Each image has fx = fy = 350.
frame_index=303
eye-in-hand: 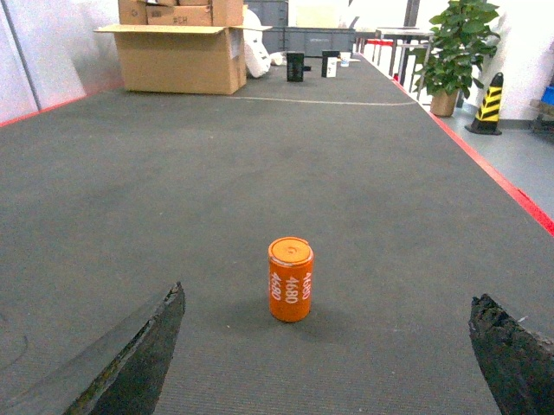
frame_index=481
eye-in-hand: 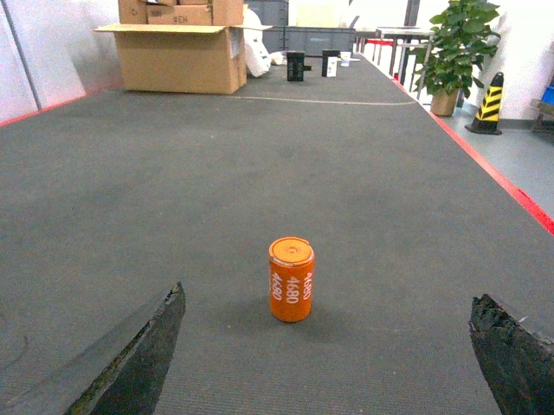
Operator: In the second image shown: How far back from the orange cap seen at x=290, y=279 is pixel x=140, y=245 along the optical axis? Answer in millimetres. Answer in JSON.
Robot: {"estimate_mm": 149}
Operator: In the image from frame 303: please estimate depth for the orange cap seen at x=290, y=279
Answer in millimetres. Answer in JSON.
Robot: {"estimate_mm": 335}
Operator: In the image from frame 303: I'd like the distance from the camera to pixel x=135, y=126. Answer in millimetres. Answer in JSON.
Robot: {"estimate_mm": 1004}
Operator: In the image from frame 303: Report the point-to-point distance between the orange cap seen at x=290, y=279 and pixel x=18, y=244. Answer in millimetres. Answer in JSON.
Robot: {"estimate_mm": 407}
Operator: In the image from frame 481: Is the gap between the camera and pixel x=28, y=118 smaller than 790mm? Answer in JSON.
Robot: {"estimate": false}
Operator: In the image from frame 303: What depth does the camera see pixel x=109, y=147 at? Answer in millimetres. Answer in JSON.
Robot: {"estimate_mm": 845}
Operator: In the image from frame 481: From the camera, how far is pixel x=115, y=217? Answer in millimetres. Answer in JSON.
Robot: {"estimate_mm": 552}
